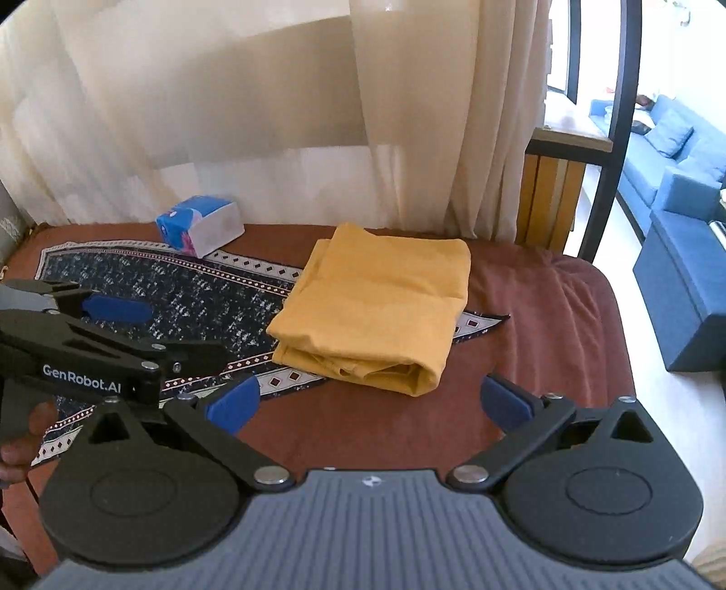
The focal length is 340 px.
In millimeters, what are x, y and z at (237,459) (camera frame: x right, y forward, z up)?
(-28, 61, -33)

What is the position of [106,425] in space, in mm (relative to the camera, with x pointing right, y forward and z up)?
(-67, 61, -31)

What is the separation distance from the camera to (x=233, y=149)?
0.421 m

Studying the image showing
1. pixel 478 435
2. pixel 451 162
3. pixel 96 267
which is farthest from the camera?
pixel 96 267

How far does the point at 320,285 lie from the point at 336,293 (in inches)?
0.87

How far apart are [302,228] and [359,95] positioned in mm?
210

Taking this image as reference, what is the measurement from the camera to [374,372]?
0.913ft

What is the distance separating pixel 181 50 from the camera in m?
0.308

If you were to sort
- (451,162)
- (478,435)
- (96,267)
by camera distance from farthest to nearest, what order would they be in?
(96,267) → (451,162) → (478,435)

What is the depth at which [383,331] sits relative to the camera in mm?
292

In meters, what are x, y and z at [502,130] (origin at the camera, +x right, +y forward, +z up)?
(0.145, 0.319, 0.191)

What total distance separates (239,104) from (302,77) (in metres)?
0.099

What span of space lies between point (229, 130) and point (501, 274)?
1.337 feet

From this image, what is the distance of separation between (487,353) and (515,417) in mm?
227

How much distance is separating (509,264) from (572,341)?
0.417 feet

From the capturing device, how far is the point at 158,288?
422 millimetres

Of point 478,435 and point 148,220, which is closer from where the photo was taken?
point 478,435

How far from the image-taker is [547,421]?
0.234 ft

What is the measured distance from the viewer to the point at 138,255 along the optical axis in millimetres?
497

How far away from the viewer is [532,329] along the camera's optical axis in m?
0.324

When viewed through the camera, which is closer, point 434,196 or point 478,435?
point 478,435

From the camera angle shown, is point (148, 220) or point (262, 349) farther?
point (148, 220)

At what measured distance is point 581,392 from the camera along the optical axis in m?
0.269
